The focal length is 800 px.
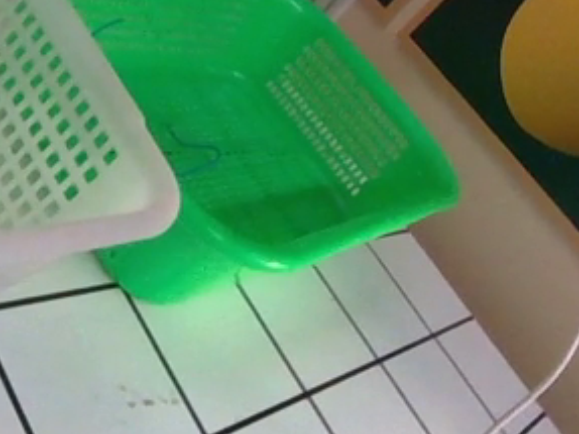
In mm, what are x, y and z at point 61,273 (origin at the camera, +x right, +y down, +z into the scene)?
(-125, 31, 438)

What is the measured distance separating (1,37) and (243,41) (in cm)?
33.5

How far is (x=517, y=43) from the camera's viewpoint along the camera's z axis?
0.798 m

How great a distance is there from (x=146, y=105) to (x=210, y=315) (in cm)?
18.4

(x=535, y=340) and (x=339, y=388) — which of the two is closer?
(x=339, y=388)

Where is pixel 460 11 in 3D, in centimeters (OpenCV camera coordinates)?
(17.9, -21.5, 82.6)

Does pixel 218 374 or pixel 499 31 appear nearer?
pixel 218 374

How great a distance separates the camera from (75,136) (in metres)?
0.389

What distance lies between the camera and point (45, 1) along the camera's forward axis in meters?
0.402

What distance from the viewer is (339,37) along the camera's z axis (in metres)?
0.720

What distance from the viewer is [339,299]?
0.621 m

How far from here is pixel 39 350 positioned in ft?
1.304

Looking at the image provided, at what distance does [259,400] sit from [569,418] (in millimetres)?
422

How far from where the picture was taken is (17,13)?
1.337ft

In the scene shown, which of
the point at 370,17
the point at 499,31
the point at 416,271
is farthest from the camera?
the point at 370,17

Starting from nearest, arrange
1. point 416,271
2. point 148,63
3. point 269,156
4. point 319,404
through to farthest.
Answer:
1. point 319,404
2. point 148,63
3. point 269,156
4. point 416,271

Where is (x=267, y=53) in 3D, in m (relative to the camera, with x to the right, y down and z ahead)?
(-0.021, -0.153, 0.736)

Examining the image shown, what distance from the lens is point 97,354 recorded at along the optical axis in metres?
0.422

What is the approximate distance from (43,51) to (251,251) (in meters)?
0.148

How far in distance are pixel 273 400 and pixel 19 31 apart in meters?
0.261

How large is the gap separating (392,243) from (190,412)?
1.149ft

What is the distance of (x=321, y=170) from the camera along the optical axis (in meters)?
0.722

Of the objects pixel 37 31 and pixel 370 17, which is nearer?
pixel 37 31
